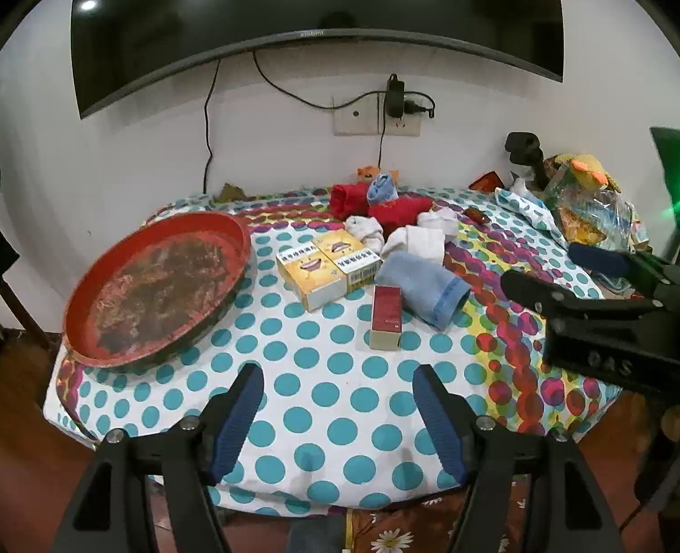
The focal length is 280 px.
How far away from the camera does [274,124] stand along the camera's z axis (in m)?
0.467

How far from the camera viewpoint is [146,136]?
17.08 inches

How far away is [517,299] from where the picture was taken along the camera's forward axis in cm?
13.3

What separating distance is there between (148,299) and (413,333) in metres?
0.352

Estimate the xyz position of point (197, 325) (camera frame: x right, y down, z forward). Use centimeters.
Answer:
(-14.1, 4.6, 24.3)

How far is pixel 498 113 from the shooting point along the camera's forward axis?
441 millimetres

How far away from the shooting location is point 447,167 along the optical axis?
0.530 m

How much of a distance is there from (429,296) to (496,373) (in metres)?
0.104

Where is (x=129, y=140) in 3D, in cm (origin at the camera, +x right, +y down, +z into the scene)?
(-47.0, -31.6, 43.1)

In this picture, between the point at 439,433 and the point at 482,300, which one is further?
the point at 482,300

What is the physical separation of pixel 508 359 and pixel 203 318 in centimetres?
31.2

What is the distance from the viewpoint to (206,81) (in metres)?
0.387

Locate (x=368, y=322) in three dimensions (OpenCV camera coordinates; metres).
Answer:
(0.030, 0.048, 0.286)

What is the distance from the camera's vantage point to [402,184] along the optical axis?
0.558 metres

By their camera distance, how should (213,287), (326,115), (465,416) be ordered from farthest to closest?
(326,115)
(213,287)
(465,416)

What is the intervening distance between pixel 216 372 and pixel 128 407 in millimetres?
113

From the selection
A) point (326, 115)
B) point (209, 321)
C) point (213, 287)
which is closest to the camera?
point (209, 321)

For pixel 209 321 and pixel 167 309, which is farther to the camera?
pixel 167 309

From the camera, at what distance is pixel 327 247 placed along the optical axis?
341 mm

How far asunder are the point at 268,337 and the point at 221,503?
6.81 inches

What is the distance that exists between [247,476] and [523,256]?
452 millimetres

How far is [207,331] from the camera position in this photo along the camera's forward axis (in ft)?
0.902

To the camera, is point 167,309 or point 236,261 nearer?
point 167,309
